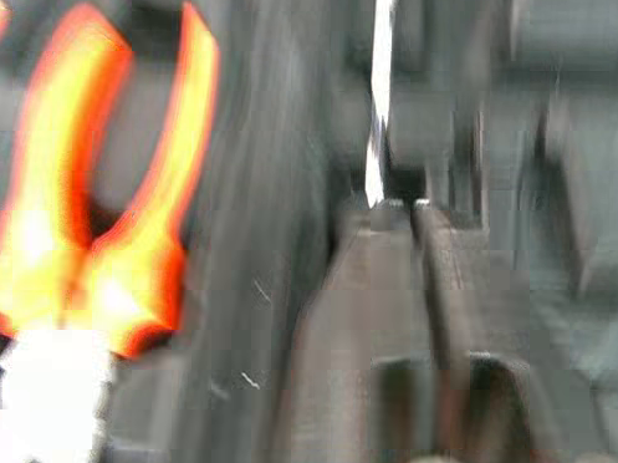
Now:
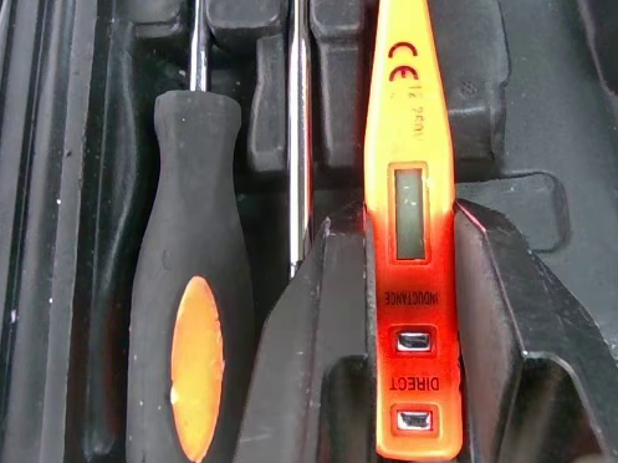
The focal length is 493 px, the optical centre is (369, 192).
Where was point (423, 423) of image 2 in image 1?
out of view
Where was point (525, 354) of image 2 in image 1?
on the gripper
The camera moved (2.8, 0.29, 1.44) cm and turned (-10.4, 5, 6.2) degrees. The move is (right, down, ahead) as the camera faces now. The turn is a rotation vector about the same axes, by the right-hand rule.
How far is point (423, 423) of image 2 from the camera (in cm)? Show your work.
In image 1: out of view, so can't triangulate
Depth ~ 9.0 cm
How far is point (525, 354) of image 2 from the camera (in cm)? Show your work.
In image 1: it moves with the camera, so can't triangulate
Depth ~ 5.9 cm
